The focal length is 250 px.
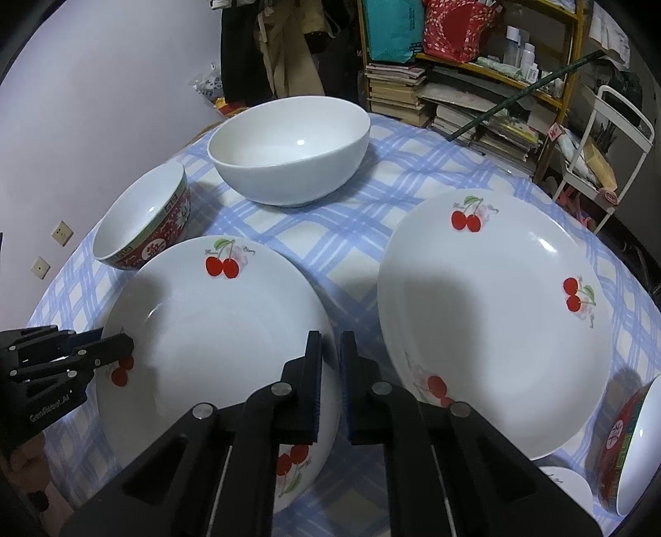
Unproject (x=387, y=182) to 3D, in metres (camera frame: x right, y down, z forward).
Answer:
(0.051, -0.080, 0.210)

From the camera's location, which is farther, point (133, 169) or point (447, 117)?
point (133, 169)

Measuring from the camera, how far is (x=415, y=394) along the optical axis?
102 millimetres

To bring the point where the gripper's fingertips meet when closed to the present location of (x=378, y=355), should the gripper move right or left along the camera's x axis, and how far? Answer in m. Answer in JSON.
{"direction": "right", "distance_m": 0.026}

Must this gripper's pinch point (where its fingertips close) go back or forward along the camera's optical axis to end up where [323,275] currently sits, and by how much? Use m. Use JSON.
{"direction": "forward", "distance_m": 0.032}

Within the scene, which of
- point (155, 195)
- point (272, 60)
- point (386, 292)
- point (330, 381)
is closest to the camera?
point (330, 381)

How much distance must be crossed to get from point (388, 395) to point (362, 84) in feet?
3.259

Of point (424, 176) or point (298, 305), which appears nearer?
point (298, 305)

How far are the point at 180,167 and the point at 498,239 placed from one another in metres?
0.270

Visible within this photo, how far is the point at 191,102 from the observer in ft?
2.576

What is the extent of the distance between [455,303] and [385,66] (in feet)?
2.779

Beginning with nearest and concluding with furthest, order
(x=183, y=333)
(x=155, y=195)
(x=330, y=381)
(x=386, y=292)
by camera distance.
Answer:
(x=330, y=381), (x=386, y=292), (x=183, y=333), (x=155, y=195)

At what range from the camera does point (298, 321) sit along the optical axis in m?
0.142

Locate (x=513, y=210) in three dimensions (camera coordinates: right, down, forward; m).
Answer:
(0.151, -0.052, 0.164)

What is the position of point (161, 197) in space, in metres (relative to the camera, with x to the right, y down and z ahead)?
(-0.169, -0.076, 0.207)

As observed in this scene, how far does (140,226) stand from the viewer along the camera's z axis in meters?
0.210

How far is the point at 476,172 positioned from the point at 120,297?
33.7cm

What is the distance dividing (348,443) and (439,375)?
63 mm

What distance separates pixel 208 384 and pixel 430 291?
15.4 centimetres

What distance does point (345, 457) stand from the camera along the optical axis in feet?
0.368

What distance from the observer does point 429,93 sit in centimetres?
65.0

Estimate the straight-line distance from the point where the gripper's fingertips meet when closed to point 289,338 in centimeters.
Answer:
2.8

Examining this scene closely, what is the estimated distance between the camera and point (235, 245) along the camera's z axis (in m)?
0.160

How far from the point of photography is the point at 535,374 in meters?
0.115

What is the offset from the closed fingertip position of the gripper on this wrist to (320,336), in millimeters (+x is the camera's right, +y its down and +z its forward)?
(-5, -7, -12)

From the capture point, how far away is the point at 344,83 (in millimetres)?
795

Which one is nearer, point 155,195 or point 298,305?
point 298,305
